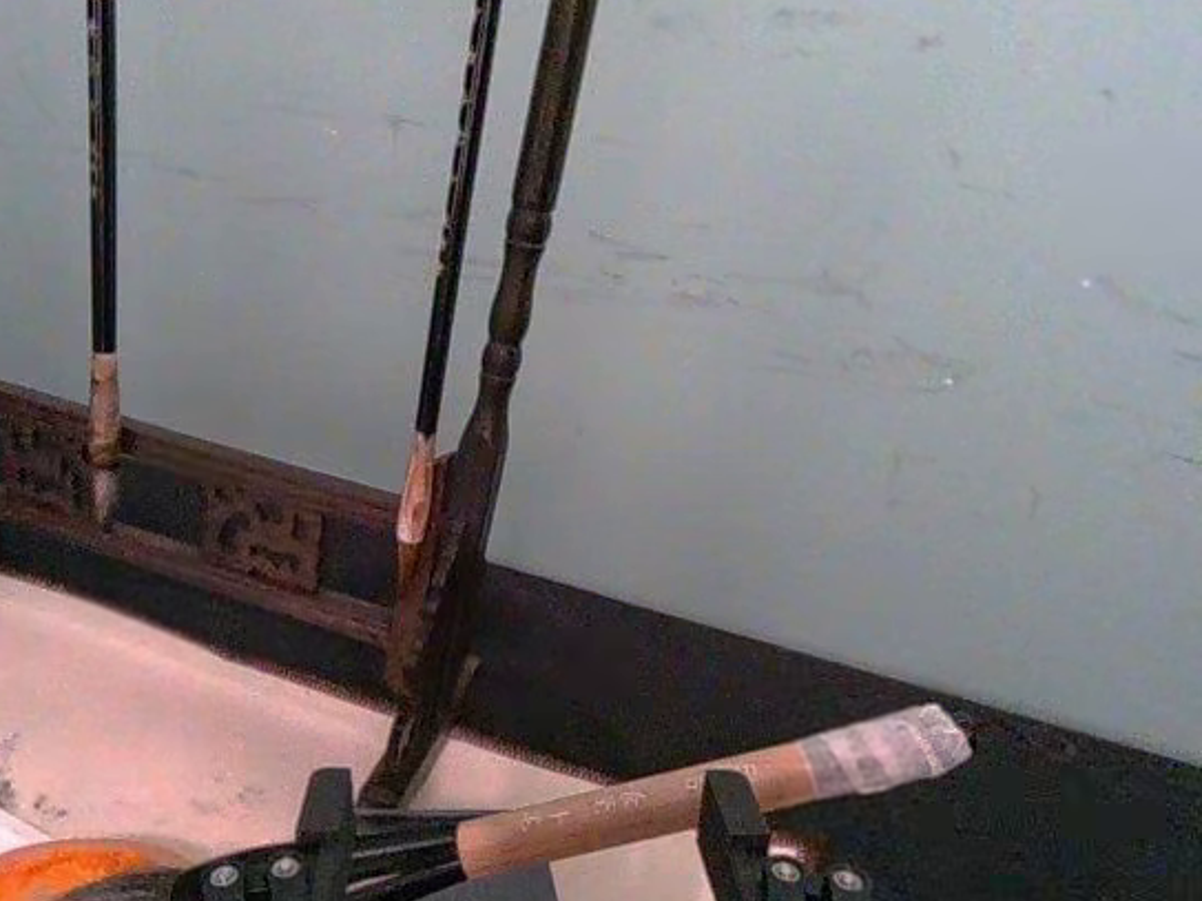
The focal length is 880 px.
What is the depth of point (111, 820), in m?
0.29
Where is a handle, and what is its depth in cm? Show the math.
Position in the image: (904, 747)
Edge pixels: (461, 860), (963, 732)
Apparent span = √((963 - 461)² + (860 - 732)²) = 518 px
Actual span ≈ 11.4 cm
Distance from the camera = focal length · actual span / apparent span = 880 · 11.4 / 518 = 19.4 cm
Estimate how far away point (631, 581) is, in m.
0.48
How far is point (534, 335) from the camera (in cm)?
44.5
